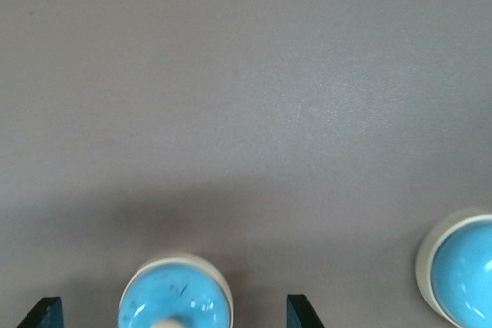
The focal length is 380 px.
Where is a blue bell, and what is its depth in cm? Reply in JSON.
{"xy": [174, 318], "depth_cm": 17.8}
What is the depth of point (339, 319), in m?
0.211
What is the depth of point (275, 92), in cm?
21.4
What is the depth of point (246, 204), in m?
0.216
